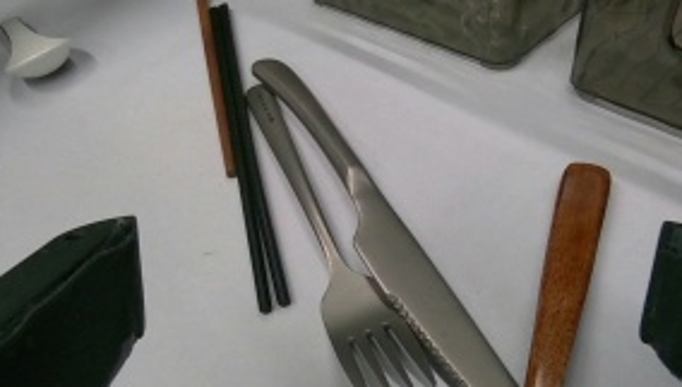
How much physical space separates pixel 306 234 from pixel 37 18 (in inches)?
13.54

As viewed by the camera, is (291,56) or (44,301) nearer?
(44,301)

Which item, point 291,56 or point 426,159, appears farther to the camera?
point 291,56

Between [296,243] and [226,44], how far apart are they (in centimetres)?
16.2

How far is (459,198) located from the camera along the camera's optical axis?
0.20 m

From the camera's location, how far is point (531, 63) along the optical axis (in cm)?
24.1

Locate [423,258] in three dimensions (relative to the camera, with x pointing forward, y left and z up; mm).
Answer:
(177, -28, -22)

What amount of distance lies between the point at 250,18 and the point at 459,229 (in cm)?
21.5

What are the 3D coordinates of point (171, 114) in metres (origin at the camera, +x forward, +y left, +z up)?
(0.275, 0.090, 0.042)

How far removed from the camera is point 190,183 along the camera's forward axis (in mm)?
234

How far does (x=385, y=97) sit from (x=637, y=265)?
13.0cm

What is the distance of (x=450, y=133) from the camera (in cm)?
22.1

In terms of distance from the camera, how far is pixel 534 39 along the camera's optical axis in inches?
9.58

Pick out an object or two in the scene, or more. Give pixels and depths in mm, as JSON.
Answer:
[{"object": "matt white worktop", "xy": [70, 205], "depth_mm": 240}, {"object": "fork", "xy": [334, 268], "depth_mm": 183}]

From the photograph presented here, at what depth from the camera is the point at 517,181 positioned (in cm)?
19.6

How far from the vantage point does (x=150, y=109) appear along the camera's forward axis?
28.2cm

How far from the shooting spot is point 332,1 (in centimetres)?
31.0

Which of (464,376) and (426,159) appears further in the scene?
(426,159)
